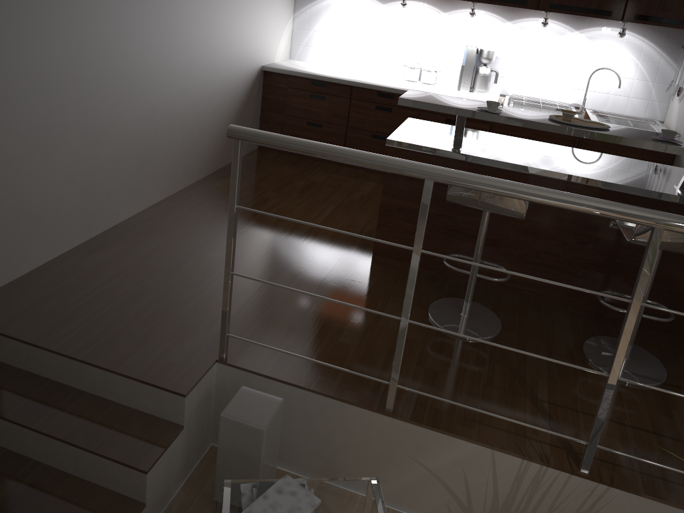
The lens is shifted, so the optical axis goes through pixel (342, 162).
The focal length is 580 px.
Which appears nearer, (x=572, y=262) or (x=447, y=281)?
(x=572, y=262)

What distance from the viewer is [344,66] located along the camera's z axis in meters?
5.77

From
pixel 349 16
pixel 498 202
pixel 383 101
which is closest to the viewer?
pixel 498 202

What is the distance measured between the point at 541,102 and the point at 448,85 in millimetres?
849

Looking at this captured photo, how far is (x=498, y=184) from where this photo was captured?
2.00 m

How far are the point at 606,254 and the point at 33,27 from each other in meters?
3.14

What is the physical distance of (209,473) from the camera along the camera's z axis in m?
2.52

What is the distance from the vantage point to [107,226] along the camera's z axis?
11.8 feet

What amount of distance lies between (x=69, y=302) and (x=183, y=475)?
3.20ft

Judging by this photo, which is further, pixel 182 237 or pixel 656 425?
pixel 182 237

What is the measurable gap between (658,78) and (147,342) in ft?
14.9

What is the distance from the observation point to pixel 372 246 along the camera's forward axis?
12.6 ft

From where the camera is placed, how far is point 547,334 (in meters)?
3.07

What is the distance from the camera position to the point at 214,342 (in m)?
2.66

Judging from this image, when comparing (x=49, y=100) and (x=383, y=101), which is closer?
(x=49, y=100)

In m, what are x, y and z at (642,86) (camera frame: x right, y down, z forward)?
(2.59, -0.66, 5.03)

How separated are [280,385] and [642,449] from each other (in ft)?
4.86

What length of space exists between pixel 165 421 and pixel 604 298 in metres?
2.37

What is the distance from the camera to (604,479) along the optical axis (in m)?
2.16

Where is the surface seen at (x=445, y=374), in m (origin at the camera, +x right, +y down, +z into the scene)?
(0.47, 0.96, 2.64)

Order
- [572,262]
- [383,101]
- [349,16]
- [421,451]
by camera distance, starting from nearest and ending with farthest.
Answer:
[421,451]
[572,262]
[383,101]
[349,16]

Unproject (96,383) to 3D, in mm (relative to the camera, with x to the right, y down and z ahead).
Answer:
(-1028, 925, 2449)

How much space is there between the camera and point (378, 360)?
268 centimetres
